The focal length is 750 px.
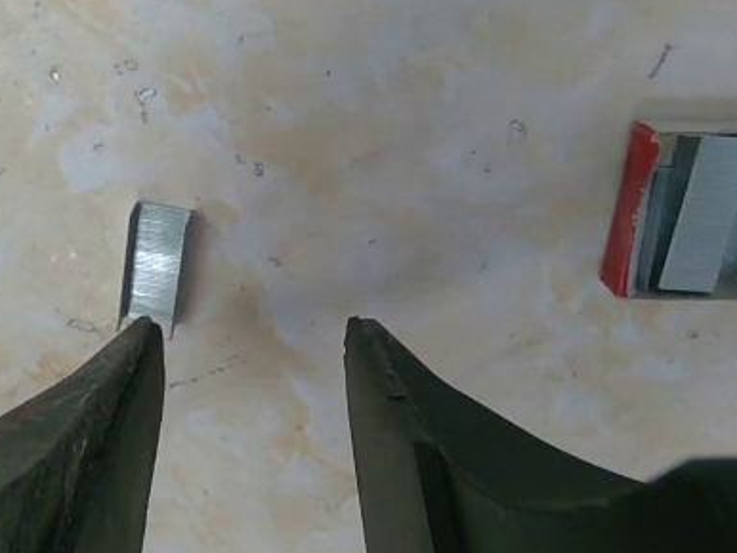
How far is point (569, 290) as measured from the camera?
179 millimetres

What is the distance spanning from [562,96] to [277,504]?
0.125 m

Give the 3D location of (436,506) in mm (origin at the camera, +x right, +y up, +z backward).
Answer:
(6, -23, -76)

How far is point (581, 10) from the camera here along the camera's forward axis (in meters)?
0.150

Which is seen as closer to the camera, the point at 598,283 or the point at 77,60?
the point at 77,60

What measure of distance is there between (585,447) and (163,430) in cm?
10.7

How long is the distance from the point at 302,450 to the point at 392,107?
0.091 meters

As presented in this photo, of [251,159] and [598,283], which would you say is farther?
[598,283]

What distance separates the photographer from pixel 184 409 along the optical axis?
18.6cm

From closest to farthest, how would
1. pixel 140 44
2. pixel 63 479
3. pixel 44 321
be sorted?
1. pixel 63 479
2. pixel 140 44
3. pixel 44 321

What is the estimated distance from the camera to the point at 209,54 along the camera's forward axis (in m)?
0.147

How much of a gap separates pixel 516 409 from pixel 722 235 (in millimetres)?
62

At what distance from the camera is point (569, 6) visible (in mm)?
150

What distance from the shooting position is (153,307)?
17.2 cm

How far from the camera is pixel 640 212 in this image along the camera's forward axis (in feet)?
0.533

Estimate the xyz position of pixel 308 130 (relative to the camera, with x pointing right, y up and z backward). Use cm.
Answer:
(-1.3, 3.1, -15.6)

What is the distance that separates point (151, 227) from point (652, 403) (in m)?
0.129

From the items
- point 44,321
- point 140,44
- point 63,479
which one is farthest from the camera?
point 44,321

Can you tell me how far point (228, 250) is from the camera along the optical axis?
167mm

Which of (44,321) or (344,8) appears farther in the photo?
(44,321)

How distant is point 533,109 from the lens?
159 millimetres

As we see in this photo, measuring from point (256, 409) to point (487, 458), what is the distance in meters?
0.113

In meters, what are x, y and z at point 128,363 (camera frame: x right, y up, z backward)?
(-0.036, -0.013, -0.111)
